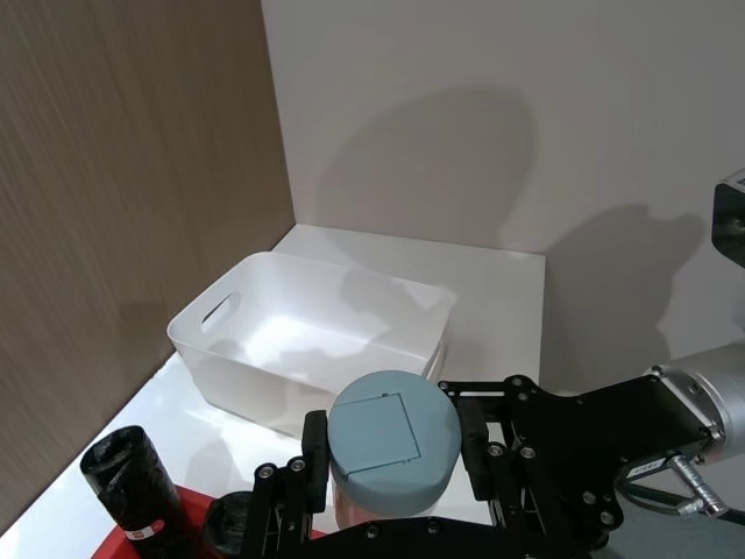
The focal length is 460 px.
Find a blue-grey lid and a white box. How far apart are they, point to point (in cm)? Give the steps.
Blue-grey lid: pixel (394, 427), depth: about 17.5 cm
White box: pixel (275, 338), depth: about 66.6 cm
Difference in the image plane: about 15.6 cm
Depth difference = 66.6 - 17.5 = 49.1 cm
Total distance = sqrt(difference in the image plane^2 + depth difference^2) = sqrt(15.6^2 + 49.1^2) = 51.5 cm
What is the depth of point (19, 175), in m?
0.421
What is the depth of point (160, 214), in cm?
59.3
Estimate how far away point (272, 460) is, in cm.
50.9
